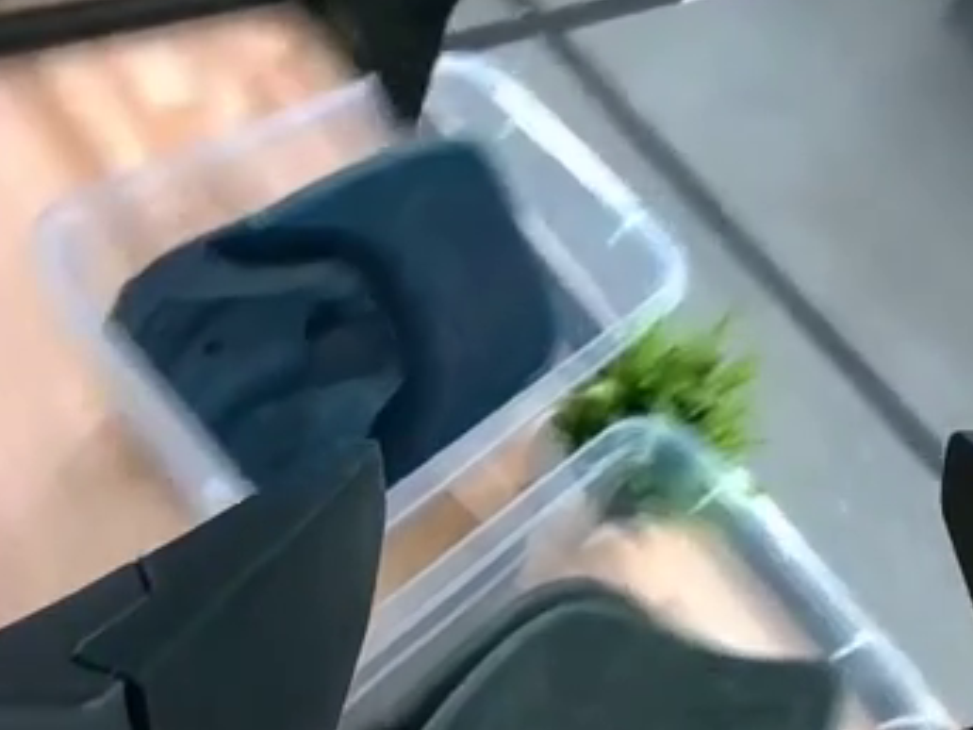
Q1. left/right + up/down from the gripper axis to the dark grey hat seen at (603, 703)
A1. left: 0.3in, down: 9.7in

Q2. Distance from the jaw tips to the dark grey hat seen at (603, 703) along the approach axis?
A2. 9.3in

